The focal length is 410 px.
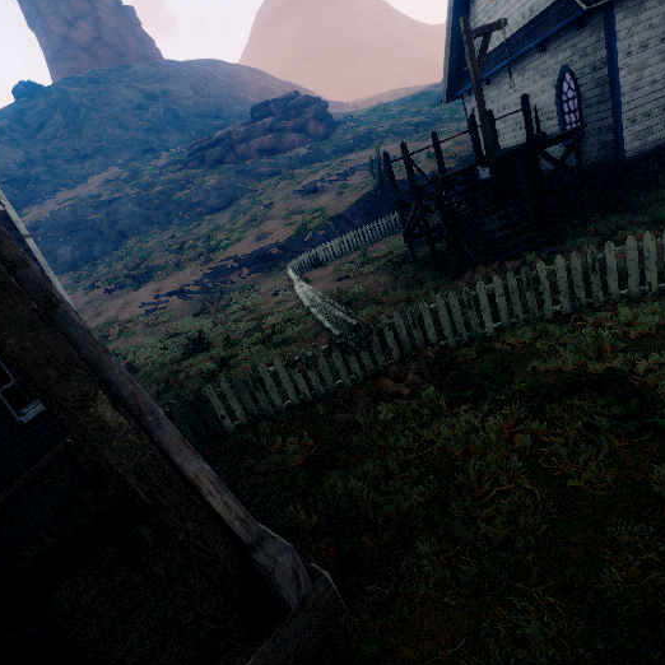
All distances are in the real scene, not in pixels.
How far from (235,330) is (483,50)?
10.7 meters

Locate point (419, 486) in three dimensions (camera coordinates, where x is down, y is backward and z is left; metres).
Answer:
(1.77, -4.54, -1.00)

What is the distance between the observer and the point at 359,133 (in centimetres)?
4616

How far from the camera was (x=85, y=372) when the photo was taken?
929 mm

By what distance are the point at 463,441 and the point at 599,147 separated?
12.6 metres

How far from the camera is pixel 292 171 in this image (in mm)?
40217

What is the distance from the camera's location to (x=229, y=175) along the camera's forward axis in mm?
41544

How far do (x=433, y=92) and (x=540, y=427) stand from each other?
66.3 meters

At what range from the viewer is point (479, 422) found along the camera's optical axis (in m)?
5.09

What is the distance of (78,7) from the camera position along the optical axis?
68.6 metres

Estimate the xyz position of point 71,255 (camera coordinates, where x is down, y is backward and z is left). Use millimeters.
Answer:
(-7238, -39782, 24982)

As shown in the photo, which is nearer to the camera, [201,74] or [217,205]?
[217,205]

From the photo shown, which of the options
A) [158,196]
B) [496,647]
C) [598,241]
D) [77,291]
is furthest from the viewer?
[158,196]

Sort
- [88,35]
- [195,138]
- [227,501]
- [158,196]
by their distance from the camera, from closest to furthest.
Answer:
[227,501]
[158,196]
[195,138]
[88,35]

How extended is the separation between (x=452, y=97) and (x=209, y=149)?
113 ft

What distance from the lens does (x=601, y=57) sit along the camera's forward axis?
39.0 ft

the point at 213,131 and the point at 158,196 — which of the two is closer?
the point at 158,196

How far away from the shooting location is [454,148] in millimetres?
30347

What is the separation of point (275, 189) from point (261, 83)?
52.3 metres

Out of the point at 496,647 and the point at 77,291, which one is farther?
the point at 77,291

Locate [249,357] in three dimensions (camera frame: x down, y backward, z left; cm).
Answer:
(68, -1060, 217)

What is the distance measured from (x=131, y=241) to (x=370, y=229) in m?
26.6

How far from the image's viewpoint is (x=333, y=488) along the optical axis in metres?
5.10
